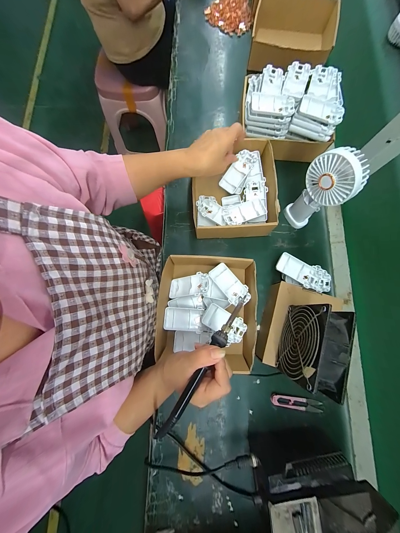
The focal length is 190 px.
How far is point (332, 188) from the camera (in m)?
0.351
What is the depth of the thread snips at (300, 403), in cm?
38.3
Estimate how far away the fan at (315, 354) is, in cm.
30.1
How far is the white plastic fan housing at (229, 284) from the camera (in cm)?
38.9
